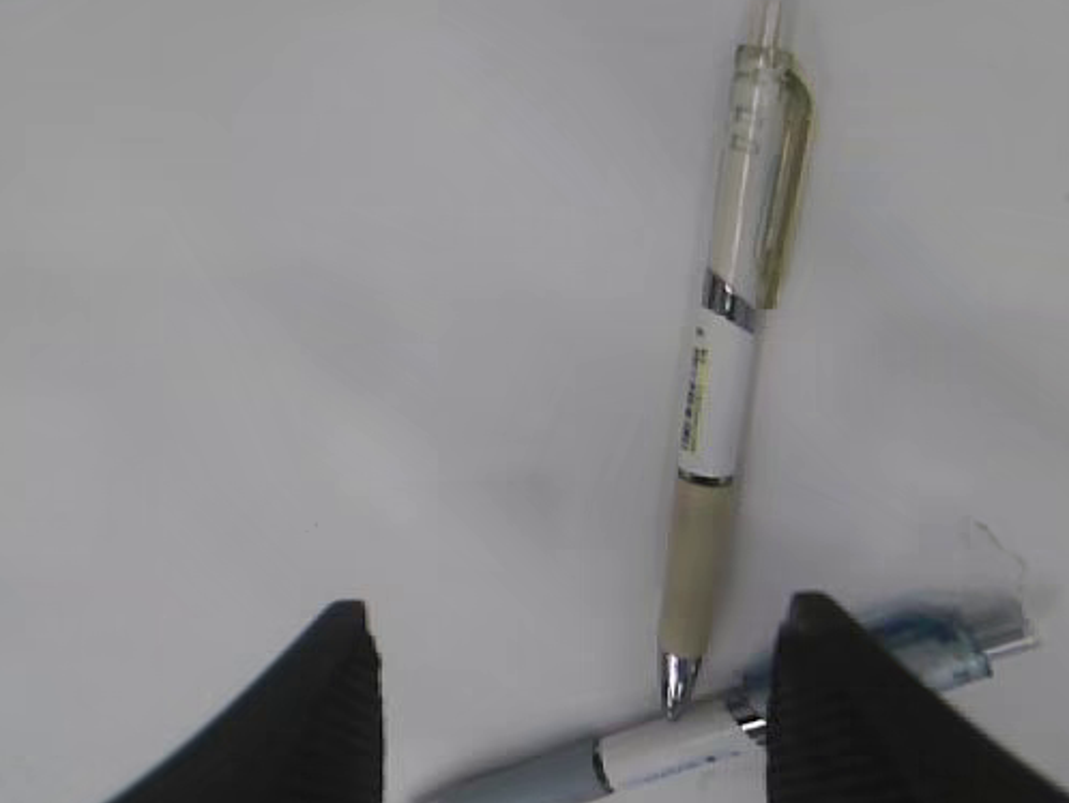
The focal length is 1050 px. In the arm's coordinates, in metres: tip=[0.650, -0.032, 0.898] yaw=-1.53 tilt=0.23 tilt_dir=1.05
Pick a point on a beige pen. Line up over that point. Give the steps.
Beige pen: at (715, 391)
Spot straight below the gripper: (656, 374)
Error right in the picture ≈ 0.013 m
Error up in the picture ≈ -0.001 m
Picture right, in the arm's axes = (cos(yaw), sin(yaw)) = (cos(-1.53), sin(-1.53)) = (0.041, -0.999)
Picture up, in the arm's axes = (-sin(yaw), cos(yaw)) = (0.999, 0.041)
Move = error right * picture right + error up * picture up = 0.013 * (0.041, -0.999) + (-0.001) * (0.999, 0.041) = (0.000, -0.013) m
Goal = tip + move = (0.650, -0.032) + (0.000, -0.013) = (0.650, -0.045) m
Distance to move = sqrt(0.000^2 + (-0.013)^2) = 0.013 m
Already lined up (within 0.02 m)? 0.013 < 0.02, so yes
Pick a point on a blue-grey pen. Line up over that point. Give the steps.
Blue-grey pen: at (597, 756)
Spot straight below the gripper: (656, 374)
Error right in the picture ≈ -0.010 m
Error up in the picture ≈ -0.086 m
Picture right, in the arm's axes = (cos(yaw), sin(yaw)) = (cos(-1.53), sin(-1.53)) = (0.041, -0.999)
Picture up, in the arm's axes = (-sin(yaw), cos(yaw)) = (0.999, 0.041)
Move = error right * picture right + error up * picture up = -0.010 * (0.041, -0.999) + (-0.086) * (0.999, 0.041) = (-0.086, 0.006) m
Goal = tip + move = (0.650, -0.032) + (-0.086, 0.006) = (0.564, -0.026) m
Distance to move = sqrt((-0.086)^2 + 0.006^2) = 0.086 m
Already lined up (within 0.02 m)? 0.086 >= 0.02, so no
